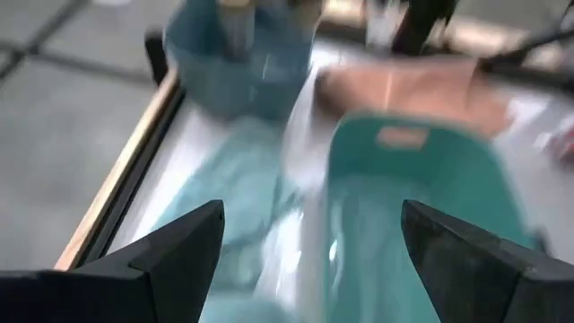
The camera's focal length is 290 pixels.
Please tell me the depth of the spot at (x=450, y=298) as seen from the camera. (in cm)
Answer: 7.9 centimeters, roughly.
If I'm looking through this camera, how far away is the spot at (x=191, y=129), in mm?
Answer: 425 millimeters or so.
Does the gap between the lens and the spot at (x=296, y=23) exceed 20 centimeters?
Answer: Yes
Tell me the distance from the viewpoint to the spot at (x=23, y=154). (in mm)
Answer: About 1271 millimeters.
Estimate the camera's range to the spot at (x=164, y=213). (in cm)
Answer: Close to 34.1 centimeters.
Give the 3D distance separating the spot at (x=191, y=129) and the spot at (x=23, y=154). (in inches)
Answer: Around 52.5 inches.
